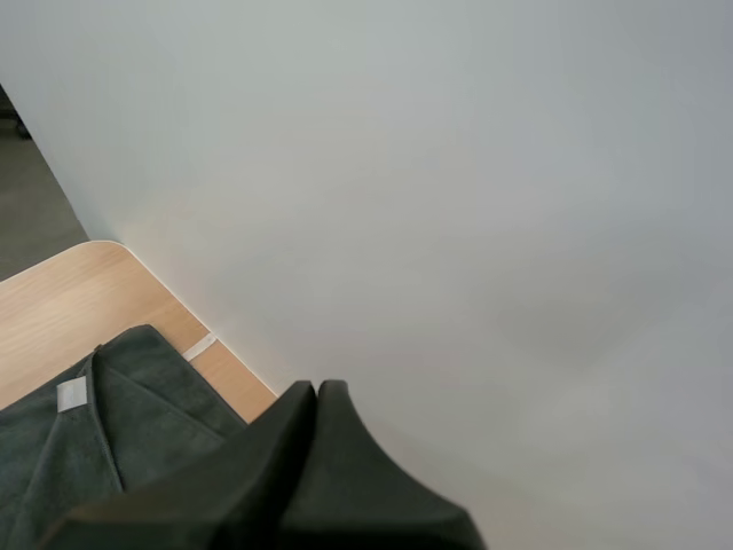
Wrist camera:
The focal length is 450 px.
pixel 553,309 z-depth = 145 millimetres
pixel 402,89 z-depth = 132 millimetres
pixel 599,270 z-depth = 125 millimetres
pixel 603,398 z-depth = 153 millimetres
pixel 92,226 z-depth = 624 millimetres
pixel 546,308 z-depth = 147 millimetres
